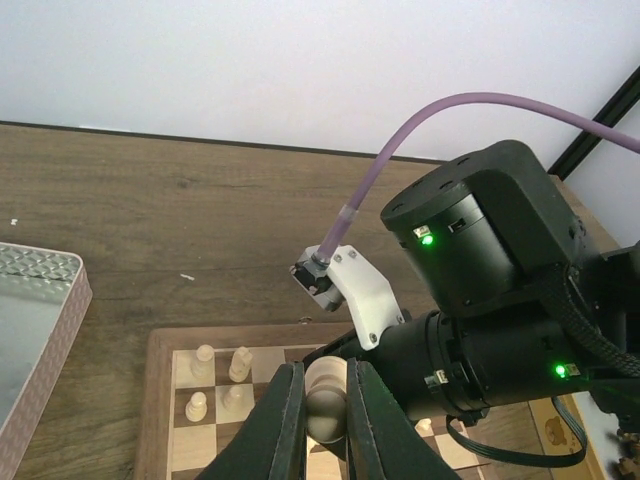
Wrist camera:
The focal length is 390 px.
- the point at x=354, y=139 z distance from camera: 0.671 meters.
- measured depth of the point at x=248, y=246: 0.459 meters.
- estimated depth of the point at x=569, y=28: 0.604 meters.
- depth offset the point at x=56, y=431 relative to the point at x=372, y=323: 0.056 meters.
